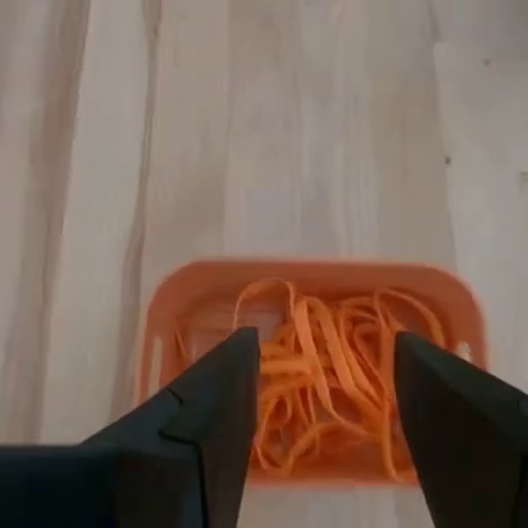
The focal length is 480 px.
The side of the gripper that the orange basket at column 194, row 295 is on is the left.
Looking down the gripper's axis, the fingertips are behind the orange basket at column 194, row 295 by 12.9 centimetres.
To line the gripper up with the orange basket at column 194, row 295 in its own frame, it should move 5.8 centimetres left and 4.5 centimetres down.
